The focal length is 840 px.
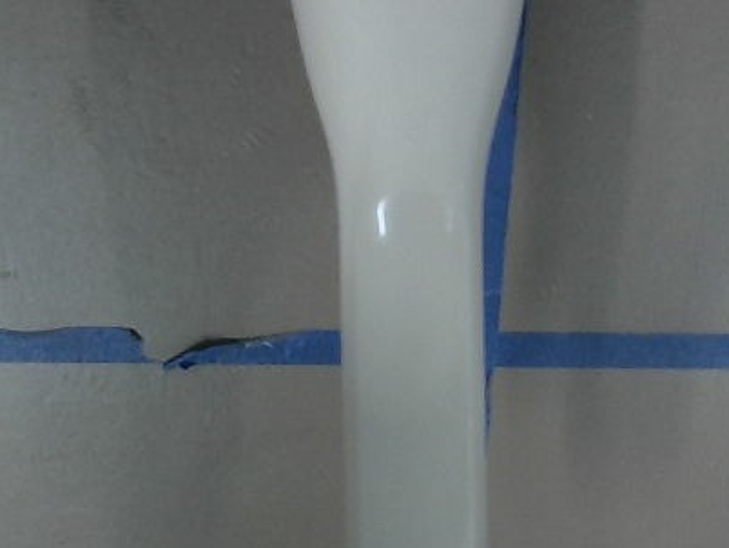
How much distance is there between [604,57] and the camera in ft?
0.61

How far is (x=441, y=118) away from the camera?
13.1 cm

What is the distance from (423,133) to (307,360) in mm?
95

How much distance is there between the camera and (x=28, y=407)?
21.5 centimetres

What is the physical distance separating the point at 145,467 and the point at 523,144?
12.8 centimetres

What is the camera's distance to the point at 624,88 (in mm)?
190

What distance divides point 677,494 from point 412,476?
12.5cm

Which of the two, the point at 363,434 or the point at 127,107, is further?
the point at 127,107

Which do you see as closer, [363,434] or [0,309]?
[363,434]

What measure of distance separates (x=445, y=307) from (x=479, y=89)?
0.113ft

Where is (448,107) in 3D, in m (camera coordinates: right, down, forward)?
(0.013, -0.026, 0.132)

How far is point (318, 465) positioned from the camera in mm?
224

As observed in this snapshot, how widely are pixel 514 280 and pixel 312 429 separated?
0.07 m

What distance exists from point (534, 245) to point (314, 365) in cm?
6.2

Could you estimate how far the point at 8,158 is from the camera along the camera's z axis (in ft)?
0.63

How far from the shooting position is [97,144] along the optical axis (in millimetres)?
191

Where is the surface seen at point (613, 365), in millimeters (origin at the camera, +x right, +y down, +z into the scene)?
(63, 23, 215)

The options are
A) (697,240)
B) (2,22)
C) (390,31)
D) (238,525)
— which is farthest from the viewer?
(238,525)

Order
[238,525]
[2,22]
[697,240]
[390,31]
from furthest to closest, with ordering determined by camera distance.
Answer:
[238,525], [697,240], [2,22], [390,31]

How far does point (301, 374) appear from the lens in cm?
21.4

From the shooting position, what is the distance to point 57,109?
0.19 meters

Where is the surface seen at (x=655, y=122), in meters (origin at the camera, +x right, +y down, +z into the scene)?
(0.066, -0.034, 0.193)
